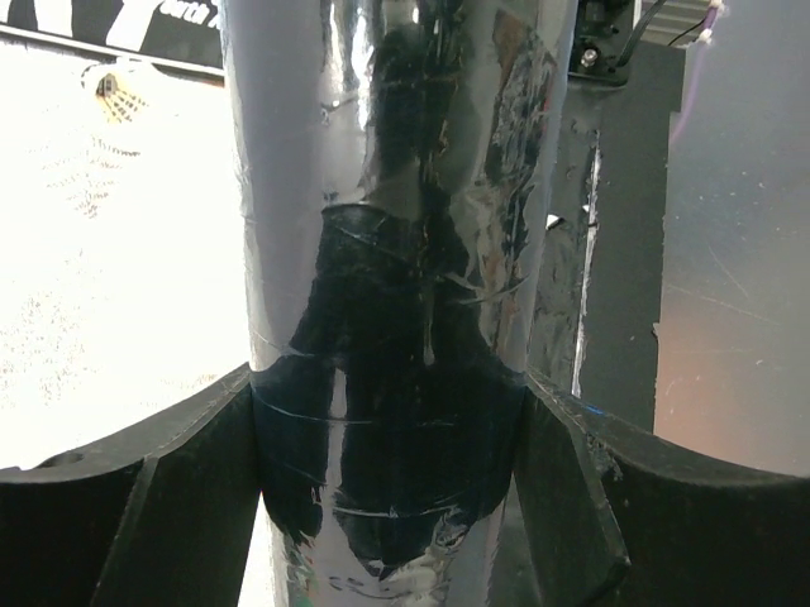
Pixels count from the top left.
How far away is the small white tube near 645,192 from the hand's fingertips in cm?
I can't tell, because I don't see any small white tube.
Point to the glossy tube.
394,253
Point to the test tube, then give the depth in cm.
I don't see the test tube anywhere in the frame.
